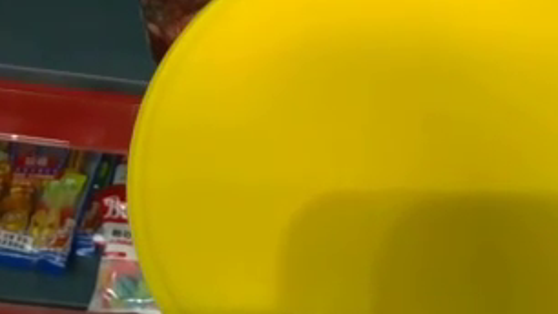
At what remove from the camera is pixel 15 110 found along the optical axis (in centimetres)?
40.7

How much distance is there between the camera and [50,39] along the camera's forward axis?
427 millimetres

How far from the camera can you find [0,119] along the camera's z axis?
0.412 meters

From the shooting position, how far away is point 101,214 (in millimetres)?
796

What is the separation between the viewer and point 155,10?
1.181 feet

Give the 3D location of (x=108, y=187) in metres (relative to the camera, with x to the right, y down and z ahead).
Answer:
(-0.222, 0.044, 0.819)

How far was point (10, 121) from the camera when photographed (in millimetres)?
412

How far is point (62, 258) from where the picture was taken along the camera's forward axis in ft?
2.492

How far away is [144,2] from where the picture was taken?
14.20 inches

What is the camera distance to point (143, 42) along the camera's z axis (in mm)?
426

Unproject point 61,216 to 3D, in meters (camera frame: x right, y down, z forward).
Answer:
(-0.272, 0.079, 0.786)
